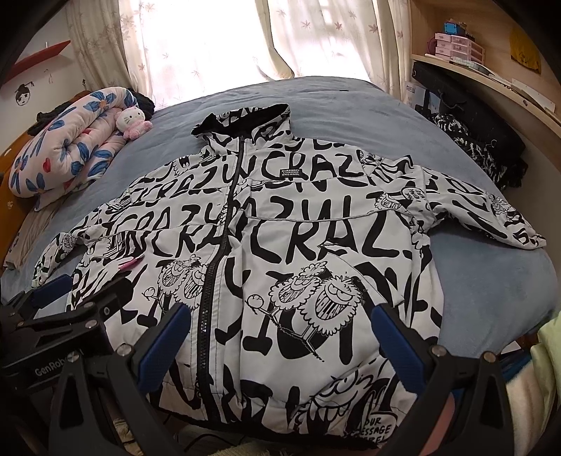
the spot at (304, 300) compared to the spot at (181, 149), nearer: The spot at (304, 300)
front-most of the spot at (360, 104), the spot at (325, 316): The spot at (325, 316)
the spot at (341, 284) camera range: 8 inches
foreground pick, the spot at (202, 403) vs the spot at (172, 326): The spot at (172, 326)
